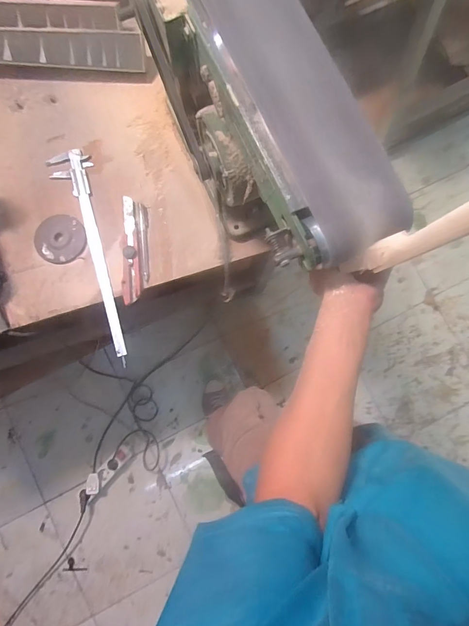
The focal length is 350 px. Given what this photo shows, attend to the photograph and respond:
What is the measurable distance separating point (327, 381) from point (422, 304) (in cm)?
114.2

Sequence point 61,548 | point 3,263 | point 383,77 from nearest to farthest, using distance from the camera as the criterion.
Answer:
1. point 3,263
2. point 61,548
3. point 383,77

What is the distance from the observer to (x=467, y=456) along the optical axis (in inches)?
49.69

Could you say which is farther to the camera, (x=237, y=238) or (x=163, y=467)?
(x=163, y=467)

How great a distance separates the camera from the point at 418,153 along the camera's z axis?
134.4cm

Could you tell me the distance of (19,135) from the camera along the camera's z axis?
2.120 feet

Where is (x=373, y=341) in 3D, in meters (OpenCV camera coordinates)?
(0.517, 0.107, 1.311)

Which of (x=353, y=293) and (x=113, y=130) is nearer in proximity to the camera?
(x=353, y=293)

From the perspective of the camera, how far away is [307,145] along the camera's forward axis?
0.370 meters

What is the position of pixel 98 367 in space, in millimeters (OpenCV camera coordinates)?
(-484, 195, 1259)

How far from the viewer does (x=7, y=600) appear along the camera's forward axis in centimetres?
115.6

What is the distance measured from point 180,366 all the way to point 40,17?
3.295 feet

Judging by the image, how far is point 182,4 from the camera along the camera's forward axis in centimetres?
39.8

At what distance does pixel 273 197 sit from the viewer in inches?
15.57

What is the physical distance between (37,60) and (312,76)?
1.769 ft

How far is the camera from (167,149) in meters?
0.648

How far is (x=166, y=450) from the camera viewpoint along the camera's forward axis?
122.5 centimetres

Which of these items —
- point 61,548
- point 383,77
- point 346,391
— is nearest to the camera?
point 346,391

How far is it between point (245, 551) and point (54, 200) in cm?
61.6

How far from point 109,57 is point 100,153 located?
0.173 meters

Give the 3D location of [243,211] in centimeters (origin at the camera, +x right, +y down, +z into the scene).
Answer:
(1.6, -17.6, 61.4)

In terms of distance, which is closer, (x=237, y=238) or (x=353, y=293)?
(x=353, y=293)

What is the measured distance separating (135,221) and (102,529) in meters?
1.110
